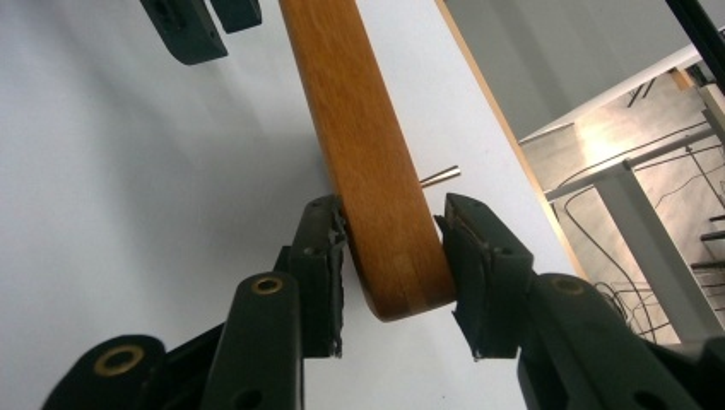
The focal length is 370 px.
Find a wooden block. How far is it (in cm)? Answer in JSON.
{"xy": [368, 154], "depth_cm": 10.3}
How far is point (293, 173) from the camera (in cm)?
23.5
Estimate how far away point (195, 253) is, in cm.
18.5
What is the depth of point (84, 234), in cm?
16.1
